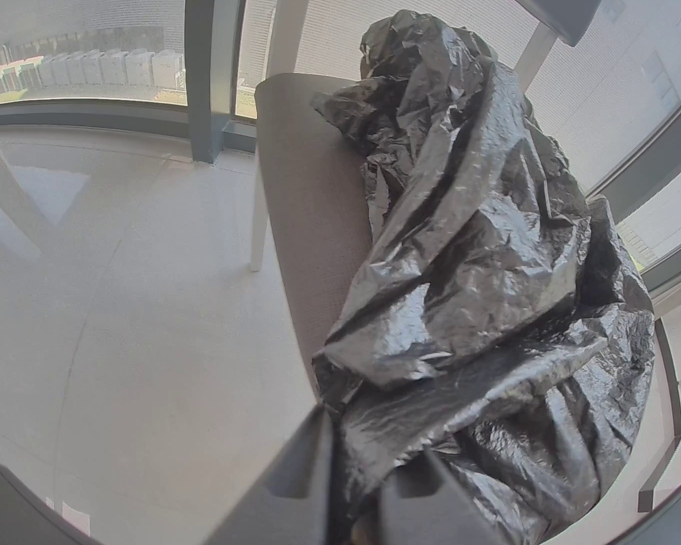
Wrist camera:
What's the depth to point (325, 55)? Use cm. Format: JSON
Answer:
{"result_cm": 53.1}
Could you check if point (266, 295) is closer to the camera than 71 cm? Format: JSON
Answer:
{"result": true}
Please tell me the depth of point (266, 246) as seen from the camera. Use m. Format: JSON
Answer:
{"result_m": 0.600}
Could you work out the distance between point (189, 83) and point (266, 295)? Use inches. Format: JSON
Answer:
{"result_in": 20.9}
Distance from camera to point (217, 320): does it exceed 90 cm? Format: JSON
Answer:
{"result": false}
